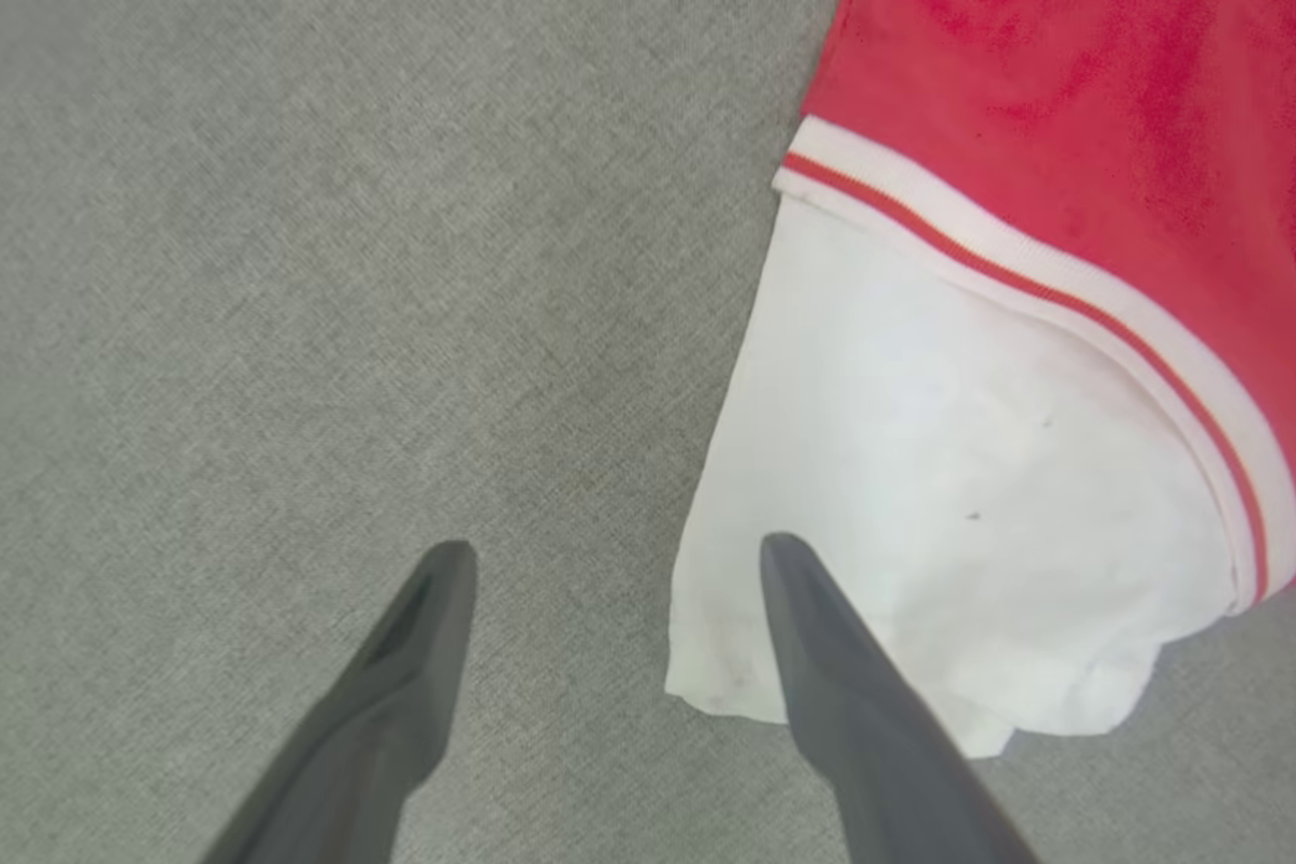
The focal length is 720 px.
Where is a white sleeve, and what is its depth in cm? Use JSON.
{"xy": [933, 438], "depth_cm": 17.1}
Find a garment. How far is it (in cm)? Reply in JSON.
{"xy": [1261, 188], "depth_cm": 15.8}
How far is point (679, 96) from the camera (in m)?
0.178
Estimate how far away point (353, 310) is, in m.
0.187
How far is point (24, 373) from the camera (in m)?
0.199
